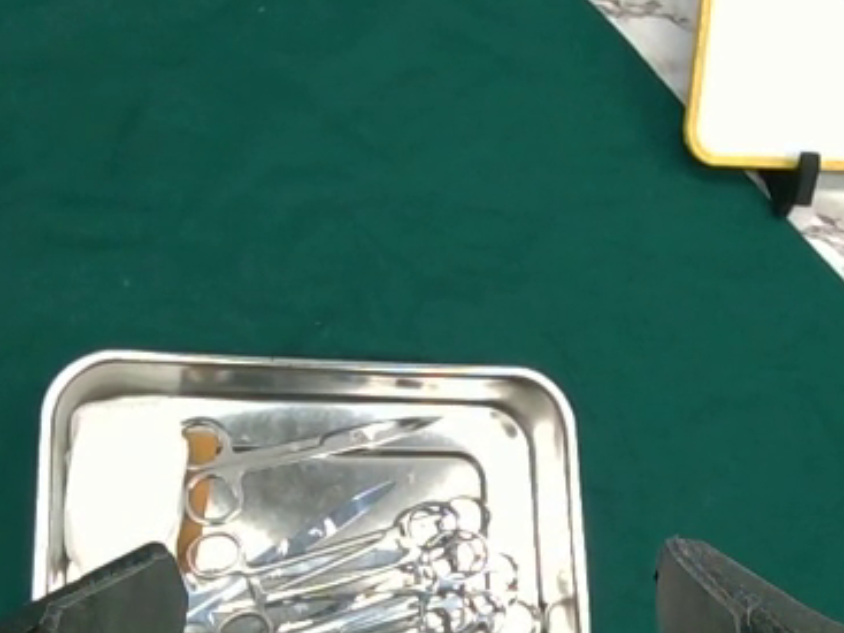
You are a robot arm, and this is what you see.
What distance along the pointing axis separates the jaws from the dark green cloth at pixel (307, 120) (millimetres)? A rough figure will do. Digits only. 364
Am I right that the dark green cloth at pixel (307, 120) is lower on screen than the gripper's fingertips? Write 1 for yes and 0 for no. 0
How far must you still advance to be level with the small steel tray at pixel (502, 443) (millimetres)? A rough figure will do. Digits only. 224
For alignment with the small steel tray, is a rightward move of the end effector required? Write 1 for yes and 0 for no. 1
